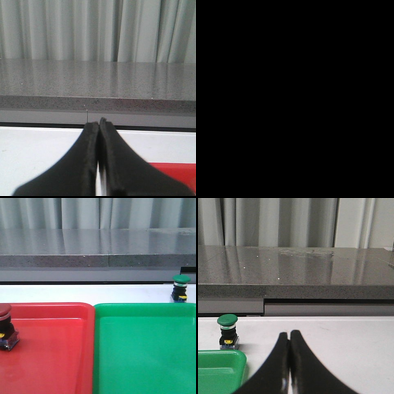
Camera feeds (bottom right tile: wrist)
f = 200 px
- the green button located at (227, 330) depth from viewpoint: 38.7 centimetres
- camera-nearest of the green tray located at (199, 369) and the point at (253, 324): The green tray located at (199, 369)
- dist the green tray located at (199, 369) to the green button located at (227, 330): 8.3 centimetres
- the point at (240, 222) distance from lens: 106.5 centimetres
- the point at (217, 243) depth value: 109.0 centimetres
